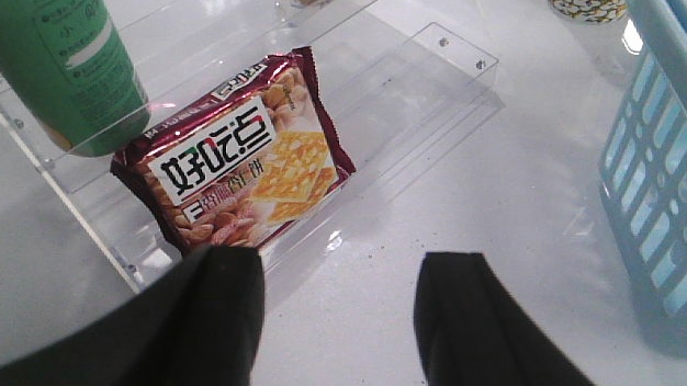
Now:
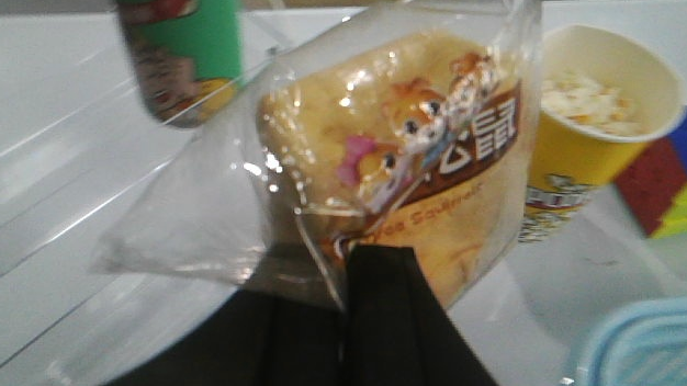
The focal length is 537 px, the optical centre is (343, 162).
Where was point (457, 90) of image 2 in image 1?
out of view
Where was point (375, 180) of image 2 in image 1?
out of view
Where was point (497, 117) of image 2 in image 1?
out of view
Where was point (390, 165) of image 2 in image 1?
out of view
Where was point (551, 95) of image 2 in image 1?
out of view
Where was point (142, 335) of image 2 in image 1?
hidden
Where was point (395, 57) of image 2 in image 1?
out of view
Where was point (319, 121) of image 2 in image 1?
out of view
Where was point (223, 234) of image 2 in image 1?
out of view
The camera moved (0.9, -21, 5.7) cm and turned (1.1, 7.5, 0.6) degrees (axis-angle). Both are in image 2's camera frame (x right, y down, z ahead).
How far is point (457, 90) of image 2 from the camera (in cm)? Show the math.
In image 1: out of view, so can't triangulate
Depth ~ 13.5 cm
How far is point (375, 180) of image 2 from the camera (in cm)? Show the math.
In image 1: out of view, so can't triangulate
Depth ~ 12.0 cm
